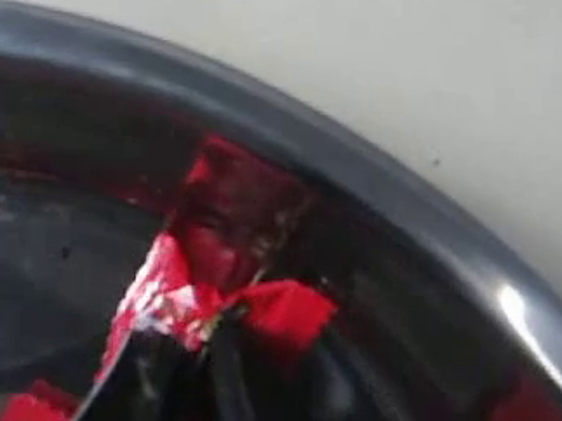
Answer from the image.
<question>Can you tell me which is farther away, the point at (103, 115) or the point at (538, 56)?
[A] the point at (103, 115) [B] the point at (538, 56)</question>
<answer>B</answer>
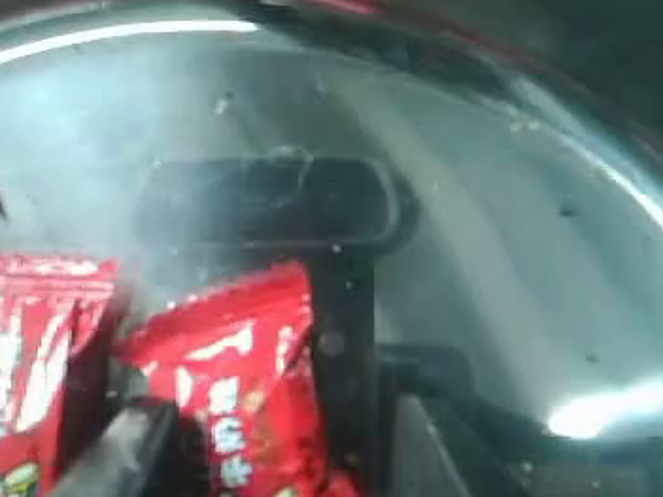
<question>Can you tell me which is farther away, the point at (495, 339) or the point at (186, 452)?
[A] the point at (186, 452) [B] the point at (495, 339)</question>
<answer>B</answer>
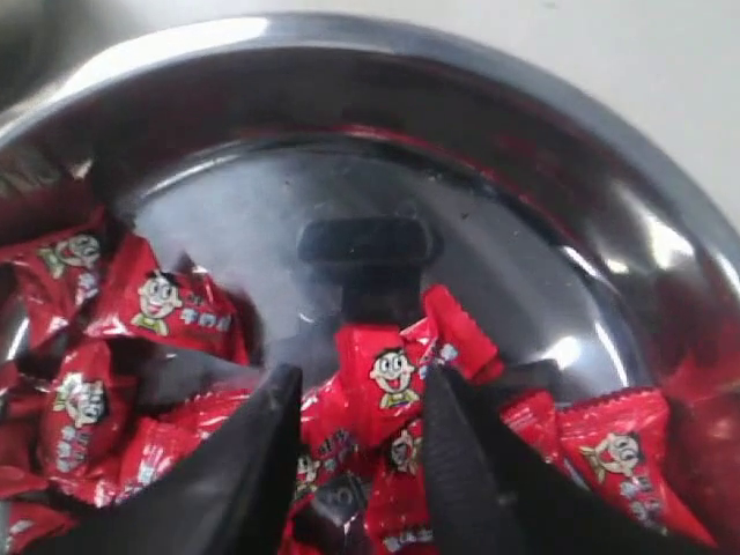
<question>Can you tell me which is farther away, the point at (94, 32) or the point at (671, 325)?
[A] the point at (671, 325) [B] the point at (94, 32)</question>
<answer>B</answer>
